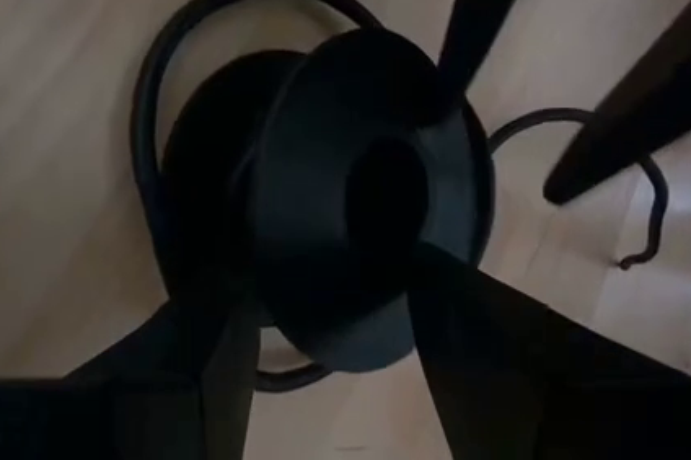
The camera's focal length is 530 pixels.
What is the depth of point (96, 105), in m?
0.101
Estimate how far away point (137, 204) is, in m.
0.107
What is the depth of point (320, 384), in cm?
14.1
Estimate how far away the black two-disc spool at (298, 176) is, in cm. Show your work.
Real size ≈ 7.3 cm
Edge pixels: (173, 294), (427, 57)
Apparent size = √((427 − 173)² + (294 − 57)²) = 347 px
Depth = focal length × real size / apparent size = 530 × 7.3 / 347 = 11.1 cm
